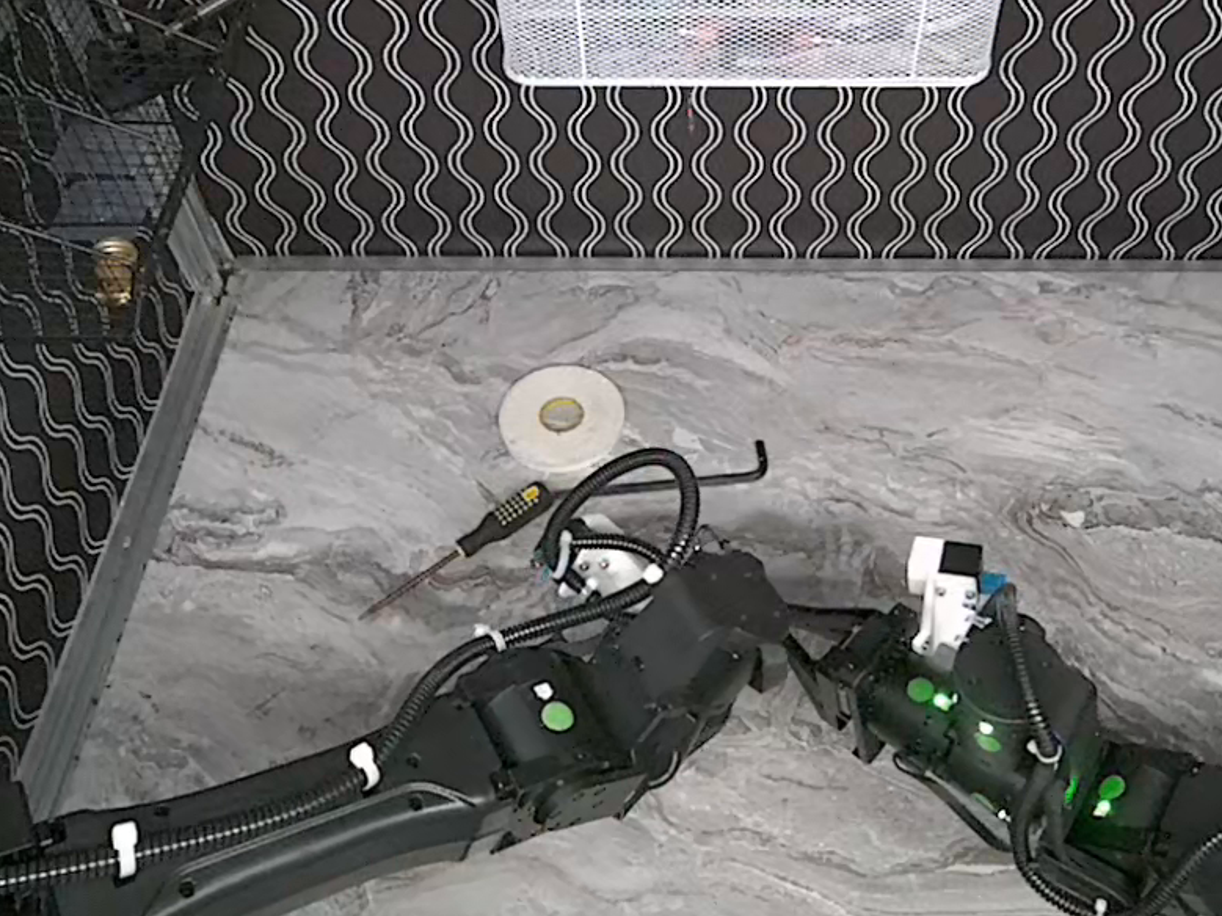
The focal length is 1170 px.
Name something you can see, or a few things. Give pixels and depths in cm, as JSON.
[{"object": "brass padlock in basket", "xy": [112, 251], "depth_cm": 82.6}, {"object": "white tape roll", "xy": [554, 419], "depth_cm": 109.2}]
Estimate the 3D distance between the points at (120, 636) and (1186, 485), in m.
0.93
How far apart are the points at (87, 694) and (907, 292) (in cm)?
82.9
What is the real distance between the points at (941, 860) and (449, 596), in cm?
44.4
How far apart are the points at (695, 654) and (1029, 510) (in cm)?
56.6
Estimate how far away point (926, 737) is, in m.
0.68
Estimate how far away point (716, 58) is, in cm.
91.0
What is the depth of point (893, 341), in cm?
116.7
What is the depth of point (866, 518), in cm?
103.9
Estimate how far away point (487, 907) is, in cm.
83.6
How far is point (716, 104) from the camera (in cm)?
112.4
